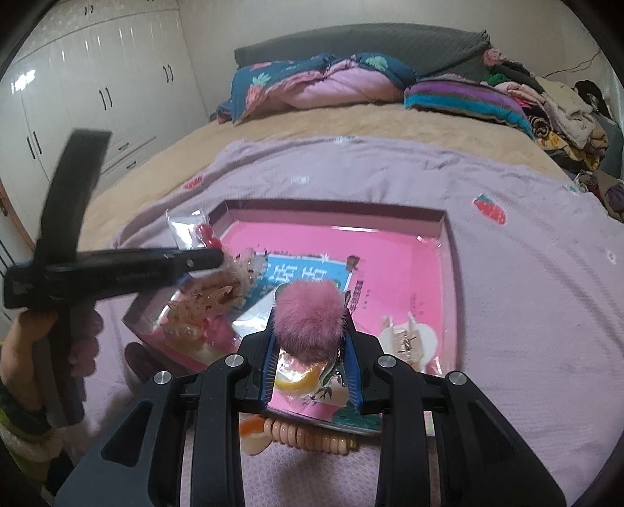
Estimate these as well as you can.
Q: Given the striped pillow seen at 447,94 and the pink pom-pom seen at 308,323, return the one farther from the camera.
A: striped pillow
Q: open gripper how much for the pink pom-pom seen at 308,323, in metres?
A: 0.028
